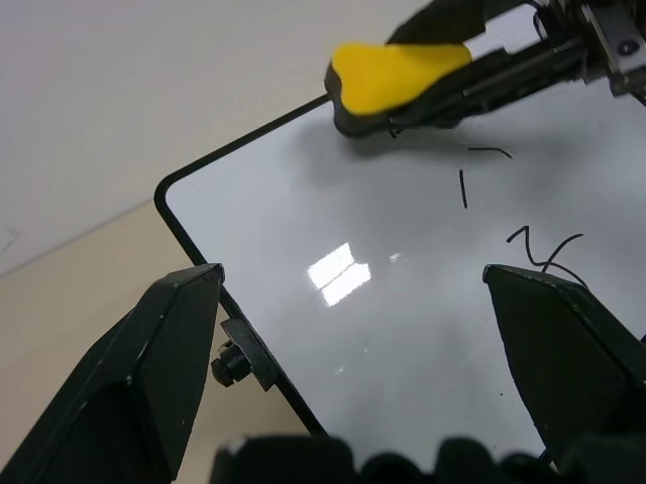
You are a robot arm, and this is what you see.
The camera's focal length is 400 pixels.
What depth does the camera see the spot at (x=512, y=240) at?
~0.196 metres

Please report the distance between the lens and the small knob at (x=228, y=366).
~0.156 metres

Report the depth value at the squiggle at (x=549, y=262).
~0.193 metres

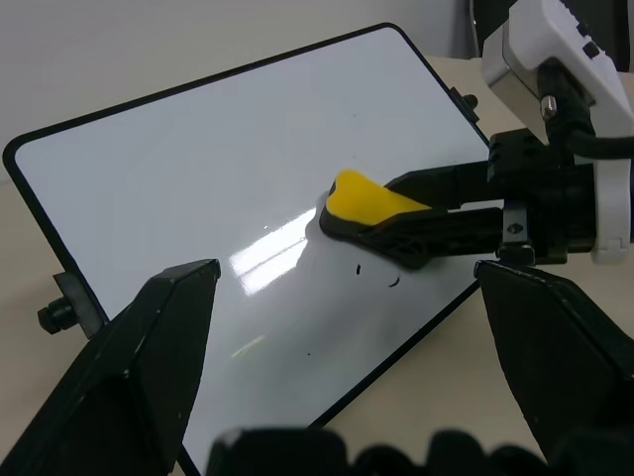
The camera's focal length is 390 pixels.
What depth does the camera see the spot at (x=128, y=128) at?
~0.208 metres

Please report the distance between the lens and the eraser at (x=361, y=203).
~0.207 metres

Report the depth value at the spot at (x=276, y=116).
~0.241 metres

